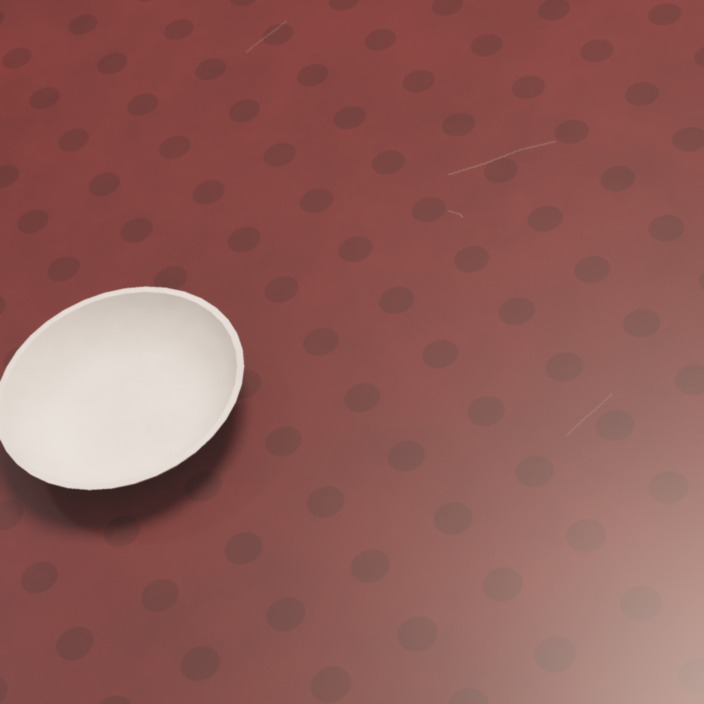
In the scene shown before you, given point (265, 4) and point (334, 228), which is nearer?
point (334, 228)

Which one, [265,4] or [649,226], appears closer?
[649,226]

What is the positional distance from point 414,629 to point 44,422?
8.17 inches

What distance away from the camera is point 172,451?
90.6cm

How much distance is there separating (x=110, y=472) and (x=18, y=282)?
0.139 meters

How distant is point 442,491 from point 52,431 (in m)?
0.183

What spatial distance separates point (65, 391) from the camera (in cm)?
94.2

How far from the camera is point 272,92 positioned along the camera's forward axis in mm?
1050

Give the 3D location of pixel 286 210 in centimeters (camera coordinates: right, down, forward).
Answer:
(-3.2, -6.8, 99.5)

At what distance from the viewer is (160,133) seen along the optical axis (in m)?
1.048

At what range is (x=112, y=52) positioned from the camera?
1096mm

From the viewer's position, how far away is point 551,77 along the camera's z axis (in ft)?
3.337

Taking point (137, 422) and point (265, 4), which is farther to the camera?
point (265, 4)

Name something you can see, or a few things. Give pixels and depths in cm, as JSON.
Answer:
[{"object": "bowl", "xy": [120, 388], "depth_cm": 93.7}]

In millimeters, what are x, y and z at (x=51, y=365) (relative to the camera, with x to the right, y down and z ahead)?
(-138, 6, 945)

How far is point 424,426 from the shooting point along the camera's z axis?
89.4 cm

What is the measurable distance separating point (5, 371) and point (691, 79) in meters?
0.355

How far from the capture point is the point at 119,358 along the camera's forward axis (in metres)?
0.949
